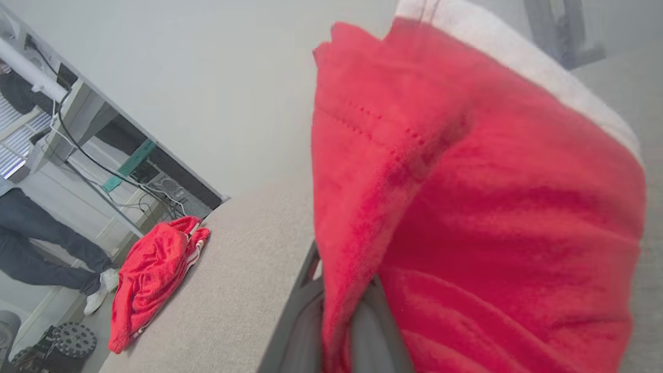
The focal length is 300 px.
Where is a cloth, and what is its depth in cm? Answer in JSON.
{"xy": [15, 220], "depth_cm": 149.2}
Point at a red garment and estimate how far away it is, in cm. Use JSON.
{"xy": [164, 254], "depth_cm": 44.3}
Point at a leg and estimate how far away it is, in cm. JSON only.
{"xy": [5, 249], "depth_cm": 149.4}
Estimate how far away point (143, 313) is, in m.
0.41
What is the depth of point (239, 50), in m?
0.63
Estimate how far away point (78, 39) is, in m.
0.71
